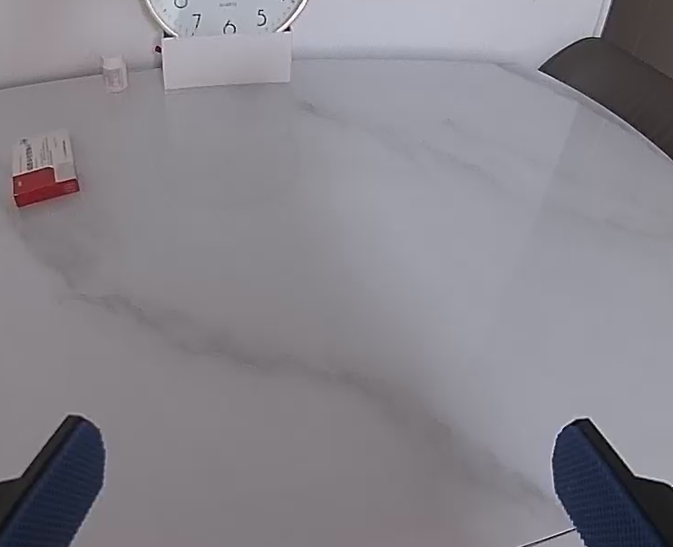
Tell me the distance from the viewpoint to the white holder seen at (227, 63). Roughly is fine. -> 0.78 m
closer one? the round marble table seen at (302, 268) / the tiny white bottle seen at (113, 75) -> the round marble table
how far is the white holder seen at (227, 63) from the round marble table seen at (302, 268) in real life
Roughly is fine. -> 0.40 m
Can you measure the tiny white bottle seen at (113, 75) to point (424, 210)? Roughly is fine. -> 0.51 m
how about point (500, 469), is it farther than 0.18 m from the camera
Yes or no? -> yes
